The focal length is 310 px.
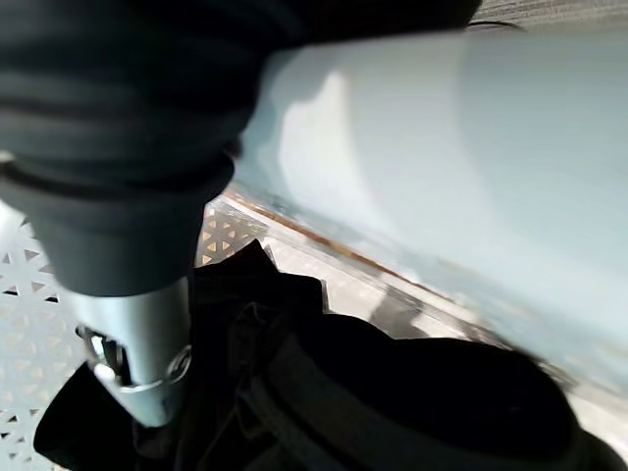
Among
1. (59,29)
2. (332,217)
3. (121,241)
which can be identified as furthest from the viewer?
(332,217)

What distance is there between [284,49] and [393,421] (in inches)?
3.35

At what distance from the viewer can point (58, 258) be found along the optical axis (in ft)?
0.261

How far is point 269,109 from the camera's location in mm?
76

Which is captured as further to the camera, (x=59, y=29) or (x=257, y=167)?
(x=257, y=167)

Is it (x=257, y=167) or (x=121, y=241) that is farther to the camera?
(x=257, y=167)

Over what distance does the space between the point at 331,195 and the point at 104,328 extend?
6.8 cm

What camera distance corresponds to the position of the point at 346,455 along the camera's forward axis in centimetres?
6.8

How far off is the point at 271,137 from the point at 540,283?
69mm

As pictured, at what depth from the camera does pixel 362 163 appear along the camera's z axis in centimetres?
6.9

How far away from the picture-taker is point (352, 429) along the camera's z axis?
6.9 cm

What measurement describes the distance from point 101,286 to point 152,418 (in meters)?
0.043

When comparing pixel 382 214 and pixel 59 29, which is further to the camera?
pixel 382 214

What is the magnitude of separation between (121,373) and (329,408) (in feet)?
0.181

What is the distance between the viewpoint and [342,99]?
0.064 metres

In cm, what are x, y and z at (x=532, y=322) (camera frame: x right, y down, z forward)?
(5.8, 1.8, 7.8)

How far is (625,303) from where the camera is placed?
0.180 feet

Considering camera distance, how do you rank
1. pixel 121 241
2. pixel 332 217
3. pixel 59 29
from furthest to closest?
pixel 332 217
pixel 121 241
pixel 59 29

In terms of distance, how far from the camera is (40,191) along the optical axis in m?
0.060

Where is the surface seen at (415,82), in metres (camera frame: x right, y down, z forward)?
(0.021, -0.030, 0.056)

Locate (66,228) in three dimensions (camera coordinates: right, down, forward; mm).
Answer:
(-50, -5, 66)

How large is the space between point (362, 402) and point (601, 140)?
0.209 feet

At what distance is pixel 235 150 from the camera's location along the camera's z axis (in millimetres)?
88
